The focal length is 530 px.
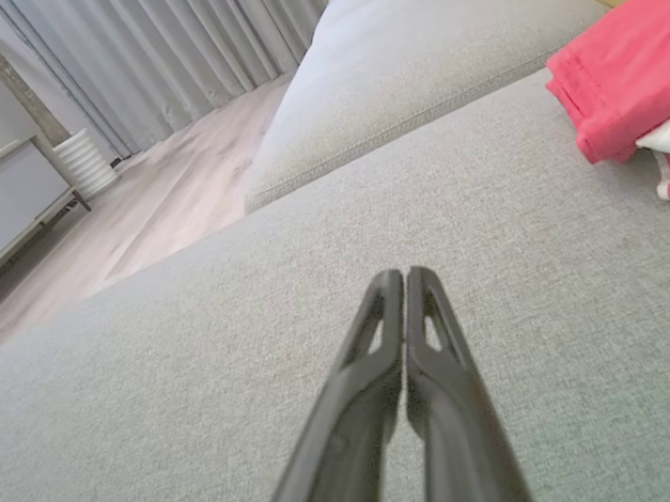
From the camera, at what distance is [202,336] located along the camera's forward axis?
337 millimetres

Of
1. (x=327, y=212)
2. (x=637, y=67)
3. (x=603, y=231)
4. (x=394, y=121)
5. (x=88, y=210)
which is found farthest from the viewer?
(x=88, y=210)

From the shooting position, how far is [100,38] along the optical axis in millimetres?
3716

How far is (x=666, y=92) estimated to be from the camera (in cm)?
20.9

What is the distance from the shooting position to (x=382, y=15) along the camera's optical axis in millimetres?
1092

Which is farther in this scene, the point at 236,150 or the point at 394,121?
the point at 236,150

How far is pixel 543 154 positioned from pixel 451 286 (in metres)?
0.111

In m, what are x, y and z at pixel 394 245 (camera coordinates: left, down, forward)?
(-0.035, -0.003, 0.303)

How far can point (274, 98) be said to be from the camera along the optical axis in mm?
3098

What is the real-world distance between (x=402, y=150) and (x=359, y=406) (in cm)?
37.4

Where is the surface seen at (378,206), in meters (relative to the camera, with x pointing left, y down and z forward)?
(-0.030, -0.030, 0.353)

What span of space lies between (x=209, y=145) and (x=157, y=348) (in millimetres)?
2677

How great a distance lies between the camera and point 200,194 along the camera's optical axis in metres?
2.206

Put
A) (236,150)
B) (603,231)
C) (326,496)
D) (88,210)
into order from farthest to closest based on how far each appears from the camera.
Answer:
1. (88,210)
2. (236,150)
3. (603,231)
4. (326,496)

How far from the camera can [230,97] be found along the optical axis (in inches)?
151.76

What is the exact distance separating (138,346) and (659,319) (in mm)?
320

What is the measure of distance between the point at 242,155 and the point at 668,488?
2363mm

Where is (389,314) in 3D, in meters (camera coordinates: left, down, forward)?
(-0.009, 0.011, 0.090)

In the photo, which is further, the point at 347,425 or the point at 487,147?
the point at 487,147

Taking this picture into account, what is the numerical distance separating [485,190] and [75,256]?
245.4 cm

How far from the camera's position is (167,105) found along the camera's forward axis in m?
3.914

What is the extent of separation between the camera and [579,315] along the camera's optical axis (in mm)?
200

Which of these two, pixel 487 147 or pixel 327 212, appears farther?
pixel 327 212
